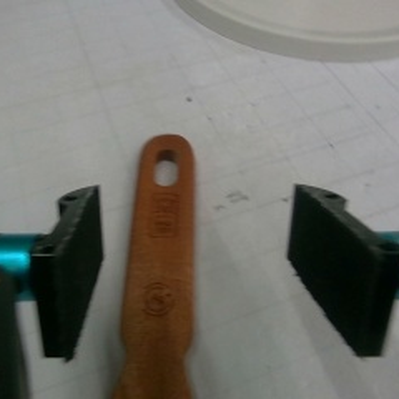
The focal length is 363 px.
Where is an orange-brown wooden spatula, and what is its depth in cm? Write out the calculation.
Pixel: (163, 248)
Opposite edges: (127, 266), (193, 268)
Apparent size = sqrt((193 - 127)^2 + (268 - 266)^2) = 66 px
Physical size: about 2.4 cm
Depth = focal length * physical size / apparent size = 363 * 2.4 / 66 = 13.2 cm
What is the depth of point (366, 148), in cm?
16.9
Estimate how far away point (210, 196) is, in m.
0.156
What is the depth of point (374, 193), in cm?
15.5
